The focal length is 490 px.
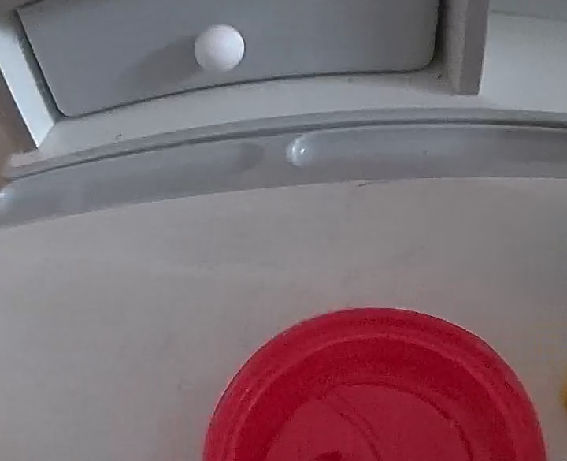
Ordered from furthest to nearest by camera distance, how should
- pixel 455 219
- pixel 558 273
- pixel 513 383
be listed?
pixel 455 219
pixel 558 273
pixel 513 383

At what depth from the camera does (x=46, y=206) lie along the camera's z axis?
22.6 centimetres

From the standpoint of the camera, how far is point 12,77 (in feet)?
0.783

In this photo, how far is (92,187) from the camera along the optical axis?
0.751 feet

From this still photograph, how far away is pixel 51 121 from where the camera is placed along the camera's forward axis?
280 mm

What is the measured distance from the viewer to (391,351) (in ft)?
0.422

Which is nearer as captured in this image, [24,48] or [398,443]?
[398,443]

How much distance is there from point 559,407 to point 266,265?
0.112 metres

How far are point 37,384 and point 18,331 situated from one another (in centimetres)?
3.0

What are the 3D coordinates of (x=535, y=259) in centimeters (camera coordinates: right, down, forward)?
(9.3, 0.8, 16.2)

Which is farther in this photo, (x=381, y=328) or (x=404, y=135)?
(x=404, y=135)

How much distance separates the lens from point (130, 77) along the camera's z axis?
26.1 cm

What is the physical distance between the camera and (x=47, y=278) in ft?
0.624

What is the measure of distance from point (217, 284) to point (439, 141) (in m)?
0.123

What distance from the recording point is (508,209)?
0.595ft

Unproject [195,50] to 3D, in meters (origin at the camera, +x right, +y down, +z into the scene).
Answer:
(-0.046, -0.094, 0.235)

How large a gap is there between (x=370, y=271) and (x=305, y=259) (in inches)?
0.95

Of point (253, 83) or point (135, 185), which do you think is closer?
point (135, 185)

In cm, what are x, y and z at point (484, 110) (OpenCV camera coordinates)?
(10.1, -6.6, 23.1)

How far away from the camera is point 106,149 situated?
0.249 m

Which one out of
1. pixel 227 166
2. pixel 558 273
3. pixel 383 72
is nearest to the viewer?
pixel 558 273

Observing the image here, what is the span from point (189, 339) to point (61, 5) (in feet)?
0.646

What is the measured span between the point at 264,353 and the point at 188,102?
0.595 feet
